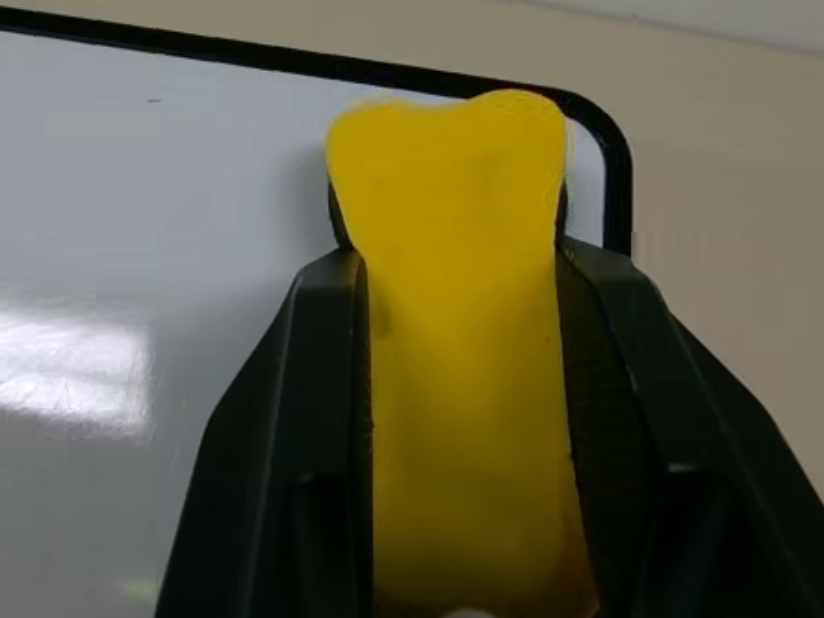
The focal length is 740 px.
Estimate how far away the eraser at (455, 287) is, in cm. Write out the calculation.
Actual size ~ 6.6 cm
Endpoints: (444, 104), (476, 606)
Size in pixels = sqrt((476 - 444)**2 + (606 - 104)**2) = 503 px
Distance = focal length * actual size / size in pixels = 740 * 6.6 / 503 = 9.7 cm
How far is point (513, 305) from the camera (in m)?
0.094
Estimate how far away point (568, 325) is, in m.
0.090
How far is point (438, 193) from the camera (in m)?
0.103
